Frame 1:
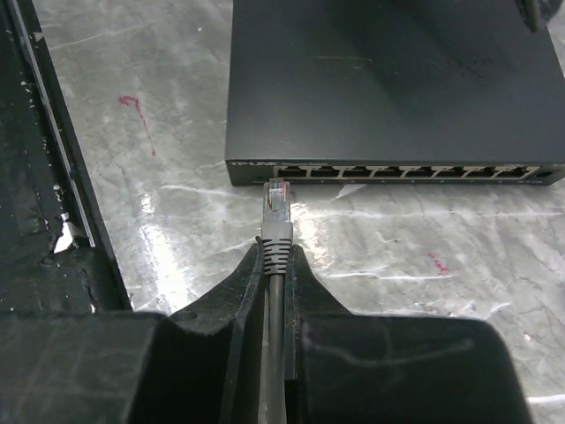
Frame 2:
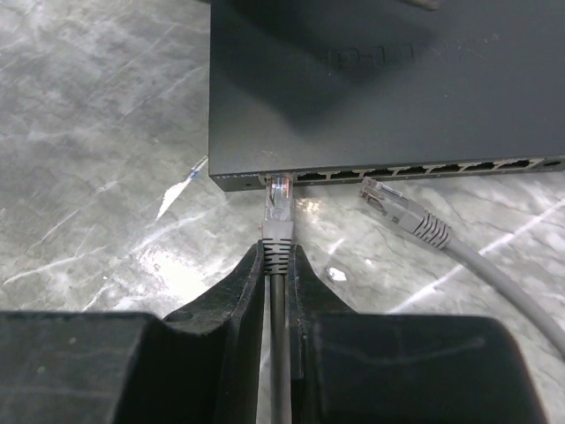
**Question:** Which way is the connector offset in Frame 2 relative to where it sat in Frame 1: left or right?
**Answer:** right

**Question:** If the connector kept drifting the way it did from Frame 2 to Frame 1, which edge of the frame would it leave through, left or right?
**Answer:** left

